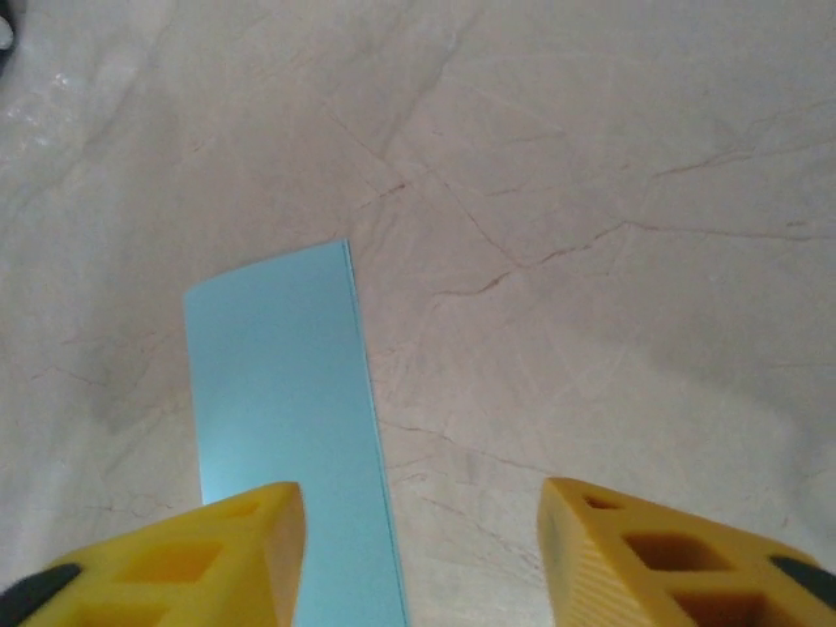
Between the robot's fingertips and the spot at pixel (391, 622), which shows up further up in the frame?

The robot's fingertips.

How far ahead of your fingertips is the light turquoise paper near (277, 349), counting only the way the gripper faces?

Approximately 4.9 inches.

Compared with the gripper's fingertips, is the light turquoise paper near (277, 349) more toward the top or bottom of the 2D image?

Top.

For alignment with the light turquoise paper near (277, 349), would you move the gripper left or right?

Left.

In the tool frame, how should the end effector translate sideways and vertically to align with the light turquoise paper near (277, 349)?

2.4 inches to the left, 1.6 inches down.

